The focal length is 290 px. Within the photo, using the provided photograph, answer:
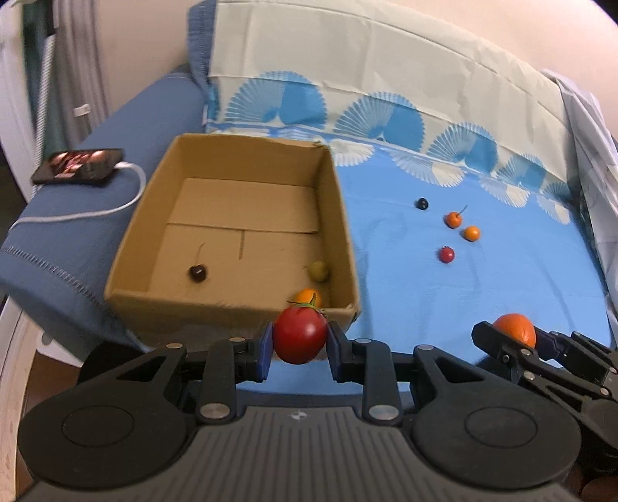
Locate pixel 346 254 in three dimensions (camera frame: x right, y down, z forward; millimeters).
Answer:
(55, -4, 346)

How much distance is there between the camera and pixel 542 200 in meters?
0.769

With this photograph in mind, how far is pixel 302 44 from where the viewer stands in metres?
0.570

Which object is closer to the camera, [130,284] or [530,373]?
[530,373]

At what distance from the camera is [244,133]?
0.707 m

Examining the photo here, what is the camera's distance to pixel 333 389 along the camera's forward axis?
1.156 feet

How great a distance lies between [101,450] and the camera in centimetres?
3.8

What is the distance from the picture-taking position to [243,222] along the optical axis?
47.9 centimetres

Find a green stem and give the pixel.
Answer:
[313, 301]

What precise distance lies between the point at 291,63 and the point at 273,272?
53.9 centimetres

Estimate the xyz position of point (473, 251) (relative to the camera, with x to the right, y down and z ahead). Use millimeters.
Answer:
(380, -14, 554)

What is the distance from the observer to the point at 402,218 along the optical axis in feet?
1.911

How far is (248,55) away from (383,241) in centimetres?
55.8

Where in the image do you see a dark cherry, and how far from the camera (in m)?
(197, 272), 0.380 m

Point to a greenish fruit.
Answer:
[319,271]

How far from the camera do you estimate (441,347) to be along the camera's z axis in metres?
0.406

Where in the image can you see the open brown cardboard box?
(231,309)

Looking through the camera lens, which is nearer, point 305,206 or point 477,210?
point 305,206

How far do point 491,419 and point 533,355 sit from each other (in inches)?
4.53

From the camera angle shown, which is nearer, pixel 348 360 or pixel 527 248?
pixel 348 360

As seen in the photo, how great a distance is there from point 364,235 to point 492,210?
1.457ft
